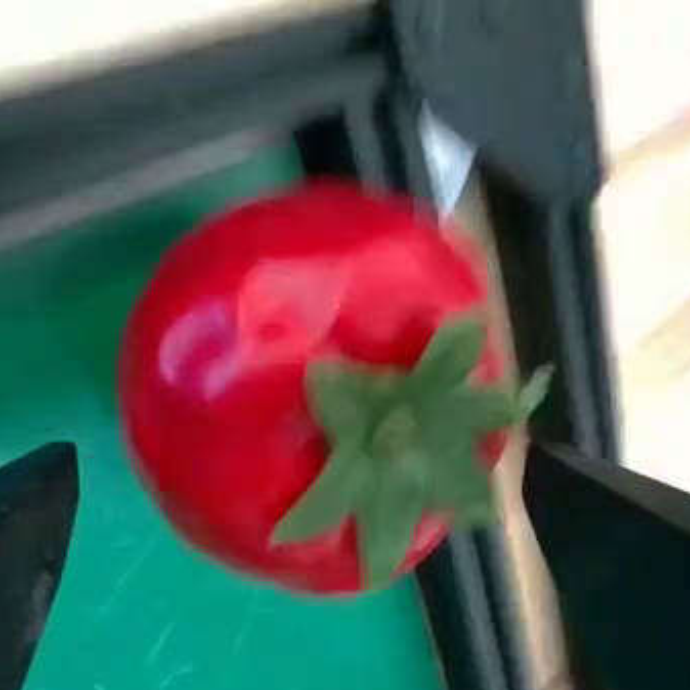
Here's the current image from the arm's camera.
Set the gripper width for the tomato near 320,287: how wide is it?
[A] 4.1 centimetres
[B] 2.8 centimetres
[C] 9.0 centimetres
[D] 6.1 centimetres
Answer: D
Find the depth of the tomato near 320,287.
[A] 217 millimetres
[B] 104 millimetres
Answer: B
